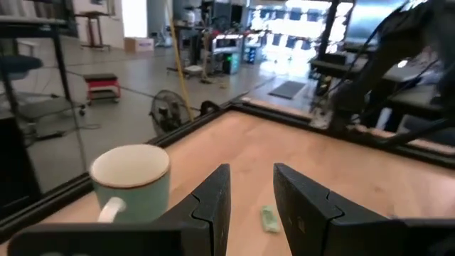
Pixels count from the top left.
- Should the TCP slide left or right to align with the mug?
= left
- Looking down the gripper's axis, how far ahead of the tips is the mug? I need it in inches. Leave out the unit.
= 5.5
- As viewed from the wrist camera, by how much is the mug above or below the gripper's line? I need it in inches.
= down 3.2
